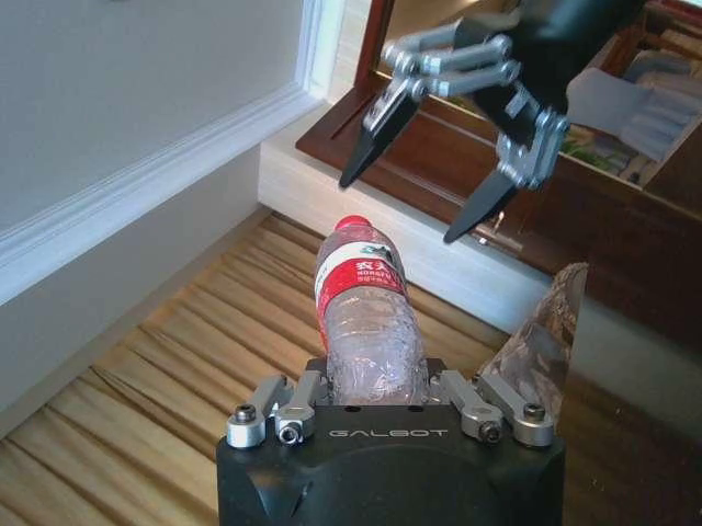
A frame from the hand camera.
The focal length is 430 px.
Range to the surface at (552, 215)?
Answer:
~176.4 cm
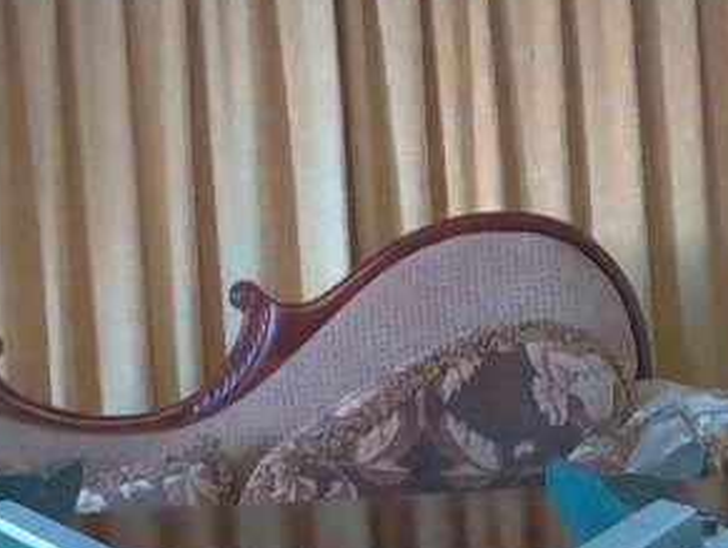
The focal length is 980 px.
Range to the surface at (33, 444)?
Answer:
~195.8 cm
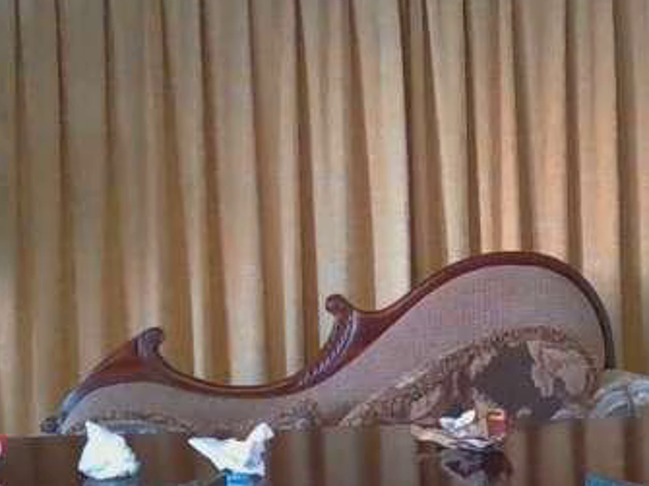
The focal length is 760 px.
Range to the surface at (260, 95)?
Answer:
~286.8 cm
